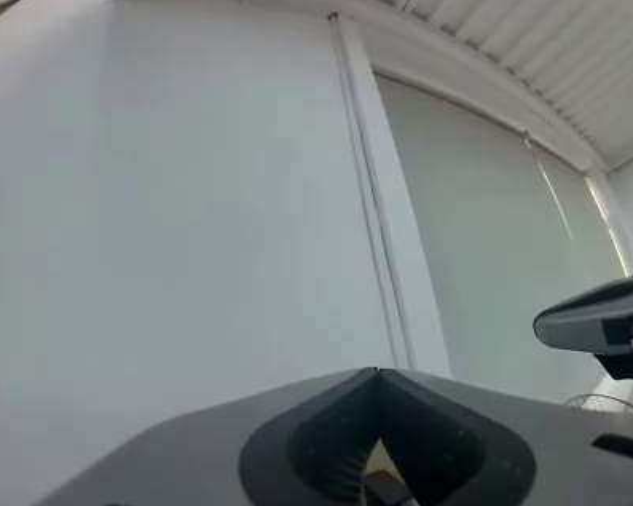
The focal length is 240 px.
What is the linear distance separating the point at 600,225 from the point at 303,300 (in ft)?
11.124

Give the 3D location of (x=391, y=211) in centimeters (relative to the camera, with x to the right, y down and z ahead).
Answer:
(18.3, -10.4, 56.9)

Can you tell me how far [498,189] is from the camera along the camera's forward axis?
1118 millimetres

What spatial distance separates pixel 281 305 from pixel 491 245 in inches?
40.17

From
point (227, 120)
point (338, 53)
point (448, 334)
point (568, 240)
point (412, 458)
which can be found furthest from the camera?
point (568, 240)

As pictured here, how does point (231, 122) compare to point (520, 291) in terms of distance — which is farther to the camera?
point (520, 291)

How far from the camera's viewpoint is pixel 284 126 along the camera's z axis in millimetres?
626

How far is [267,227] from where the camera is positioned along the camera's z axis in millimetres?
511

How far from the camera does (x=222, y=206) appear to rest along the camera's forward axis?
0.505m

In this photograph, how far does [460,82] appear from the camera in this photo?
49.74 inches

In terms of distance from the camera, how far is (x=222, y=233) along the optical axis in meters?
0.484

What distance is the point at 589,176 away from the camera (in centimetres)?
184.5

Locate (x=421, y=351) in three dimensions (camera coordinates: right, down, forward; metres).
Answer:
(0.214, 0.213, 0.451)

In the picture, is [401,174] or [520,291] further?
[520,291]

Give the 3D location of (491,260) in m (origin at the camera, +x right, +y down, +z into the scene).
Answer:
(0.790, 0.039, 0.904)

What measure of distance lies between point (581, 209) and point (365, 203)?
2622mm

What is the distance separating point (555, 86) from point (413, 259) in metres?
2.593

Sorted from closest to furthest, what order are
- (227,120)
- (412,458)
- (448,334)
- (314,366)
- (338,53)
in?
(412,458) < (314,366) < (227,120) < (448,334) < (338,53)

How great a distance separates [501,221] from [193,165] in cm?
134.6

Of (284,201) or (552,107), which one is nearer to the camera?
(284,201)

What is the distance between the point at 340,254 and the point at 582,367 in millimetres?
1723

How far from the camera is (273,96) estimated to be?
2.170 feet

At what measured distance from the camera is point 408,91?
4.014 ft
